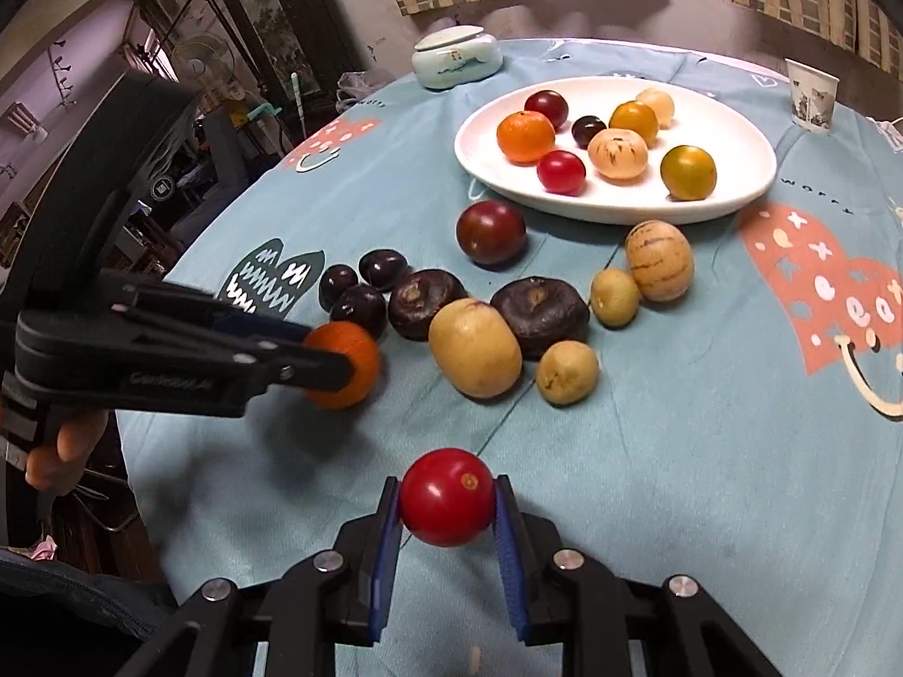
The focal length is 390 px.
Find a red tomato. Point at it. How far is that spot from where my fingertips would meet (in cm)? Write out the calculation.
Where the fingertips would meet: at (453, 496), depth ≈ 12.9 cm
Red tomato: at (447, 499), depth ≈ 10.5 cm
Forward = object depth - fingertip depth = 10.5 - 12.9 = -2.4 cm
Right of the fingertips ≈ -0.2 cm
Down from the fingertips ≈ -0.6 cm
Distance = √(forward² + right² + down²) = √((-2.4)² + (-0.2)² + (-0.6)²) = 2.5 cm
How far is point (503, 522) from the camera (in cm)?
9.8
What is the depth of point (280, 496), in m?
0.188
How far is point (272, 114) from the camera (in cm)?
130.4
